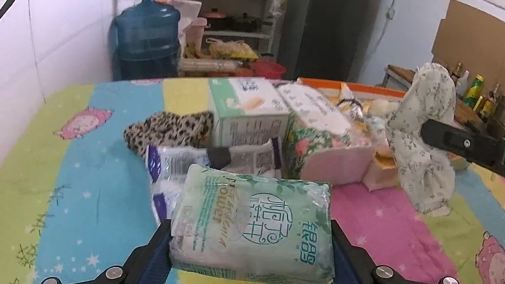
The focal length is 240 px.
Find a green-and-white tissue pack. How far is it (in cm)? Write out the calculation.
Pixel: (235, 227)
Edge pixels: (248, 280), (263, 176)
Size in pixels = √((263 - 248)² + (280 - 176)²) = 105 px
Physical size ≈ 4.8 cm
Distance from the camera = focal length × physical size / size in pixels = 240 × 4.8 / 105 = 11.0 cm
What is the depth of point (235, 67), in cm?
97.4
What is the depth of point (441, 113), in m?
0.136
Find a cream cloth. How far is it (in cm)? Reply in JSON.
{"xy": [425, 169], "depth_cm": 11.7}
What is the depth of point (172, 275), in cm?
15.6
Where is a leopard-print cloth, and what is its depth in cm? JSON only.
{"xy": [165, 129], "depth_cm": 24.8}
